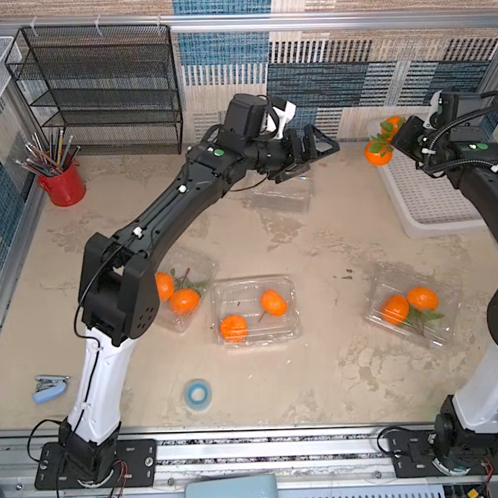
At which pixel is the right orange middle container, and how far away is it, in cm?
(271, 300), 88.8 cm
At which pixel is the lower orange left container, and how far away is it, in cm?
(184, 302), 87.7 cm
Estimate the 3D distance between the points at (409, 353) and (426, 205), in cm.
38.3
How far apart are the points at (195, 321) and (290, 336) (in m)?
0.208
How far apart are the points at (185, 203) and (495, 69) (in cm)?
88.1
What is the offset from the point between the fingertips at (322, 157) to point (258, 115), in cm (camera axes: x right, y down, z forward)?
-13.0, -5.8, -13.1
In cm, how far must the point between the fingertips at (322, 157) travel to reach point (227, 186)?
24.2
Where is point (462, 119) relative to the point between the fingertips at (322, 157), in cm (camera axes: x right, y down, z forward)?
18.8, -4.8, -15.2
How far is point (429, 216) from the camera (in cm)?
107.0
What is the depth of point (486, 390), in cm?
59.8
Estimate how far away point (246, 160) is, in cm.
69.5
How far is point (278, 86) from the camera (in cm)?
112.9
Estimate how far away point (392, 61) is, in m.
1.075
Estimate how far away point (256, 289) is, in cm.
92.0
